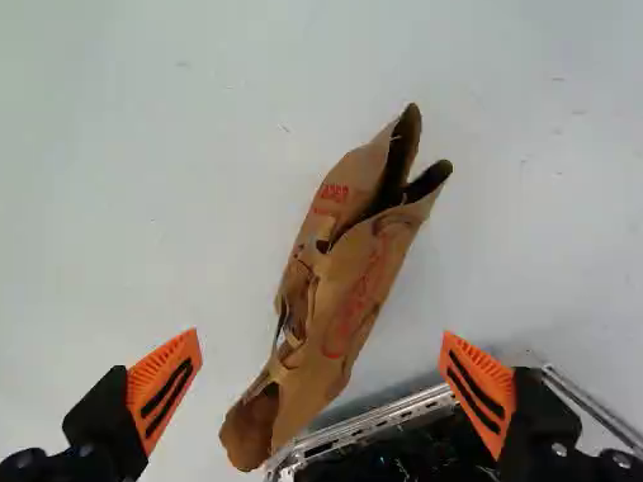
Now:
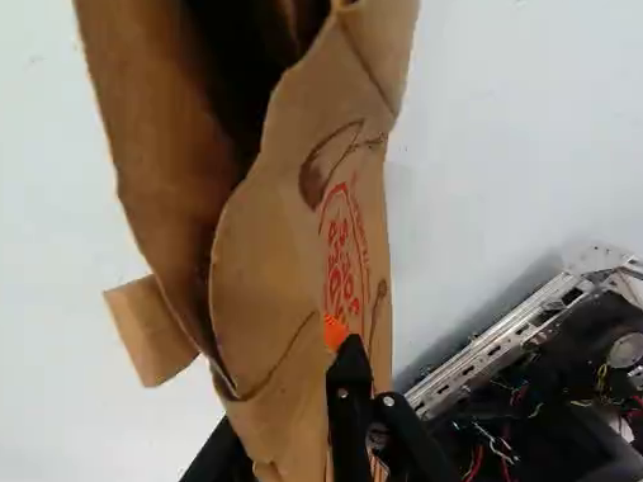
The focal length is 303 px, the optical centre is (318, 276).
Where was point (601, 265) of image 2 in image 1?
[527, 364]
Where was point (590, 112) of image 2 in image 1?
[551, 252]
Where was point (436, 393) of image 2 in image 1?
[376, 425]
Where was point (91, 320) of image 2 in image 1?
[122, 263]
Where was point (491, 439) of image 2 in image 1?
[406, 476]
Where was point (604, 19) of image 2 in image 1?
[578, 193]
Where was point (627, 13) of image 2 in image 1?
[596, 195]
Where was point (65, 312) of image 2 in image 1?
[103, 248]
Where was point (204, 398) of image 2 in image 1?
hidden
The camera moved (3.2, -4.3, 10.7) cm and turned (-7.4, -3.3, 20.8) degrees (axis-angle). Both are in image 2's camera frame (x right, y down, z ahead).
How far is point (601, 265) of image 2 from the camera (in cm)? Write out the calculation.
Match in image 1: (527, 364)
Lens distortion: too large to triangulate
Estimated depth ≈ 40.4 cm
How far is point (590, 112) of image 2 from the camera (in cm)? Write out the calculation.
Match in image 1: (551, 252)
Lens distortion: too large to triangulate
Estimated depth ≈ 42.1 cm
